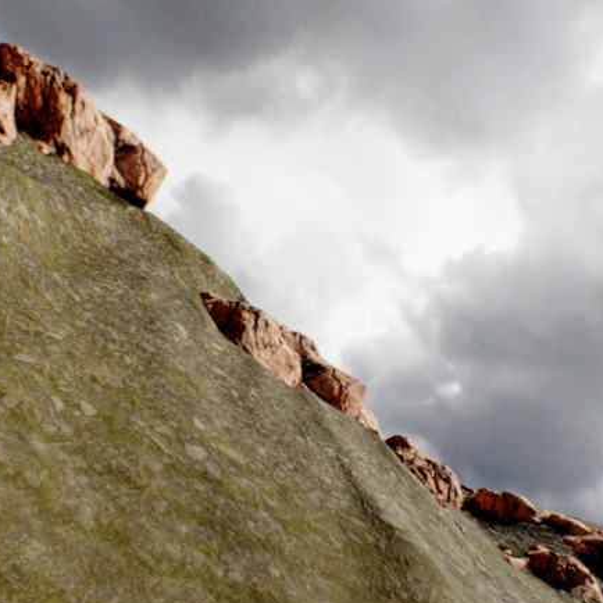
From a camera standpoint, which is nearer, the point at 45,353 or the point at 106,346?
the point at 45,353

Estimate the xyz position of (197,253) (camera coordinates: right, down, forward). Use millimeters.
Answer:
(-16963, -7570, 75037)

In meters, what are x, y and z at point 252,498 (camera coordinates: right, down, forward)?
(-2.41, 9.79, 21.44)

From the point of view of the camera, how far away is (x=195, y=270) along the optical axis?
67413mm

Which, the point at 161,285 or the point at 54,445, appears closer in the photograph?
the point at 54,445

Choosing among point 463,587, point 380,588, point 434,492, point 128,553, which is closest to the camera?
point 128,553

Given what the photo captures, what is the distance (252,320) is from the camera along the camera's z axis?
2211 inches

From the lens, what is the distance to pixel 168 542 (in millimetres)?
15376

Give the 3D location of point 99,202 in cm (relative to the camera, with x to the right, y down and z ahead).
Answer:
(-2581, -1244, 5922)

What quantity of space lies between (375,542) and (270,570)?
8.90 meters

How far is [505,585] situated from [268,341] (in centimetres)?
3537

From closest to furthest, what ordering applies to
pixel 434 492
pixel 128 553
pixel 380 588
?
pixel 128 553, pixel 380 588, pixel 434 492

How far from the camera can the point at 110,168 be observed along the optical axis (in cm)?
6875

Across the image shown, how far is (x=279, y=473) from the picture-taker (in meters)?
26.3

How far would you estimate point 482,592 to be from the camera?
2726 centimetres

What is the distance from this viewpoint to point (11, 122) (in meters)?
55.0

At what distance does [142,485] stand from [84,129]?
205 feet

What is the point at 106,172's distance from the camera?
67.8m

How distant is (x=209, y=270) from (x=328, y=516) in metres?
53.8

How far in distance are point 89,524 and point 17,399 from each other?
20.6ft

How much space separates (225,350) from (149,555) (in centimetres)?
3150

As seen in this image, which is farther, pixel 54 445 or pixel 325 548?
pixel 325 548

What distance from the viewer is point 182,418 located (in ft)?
82.1
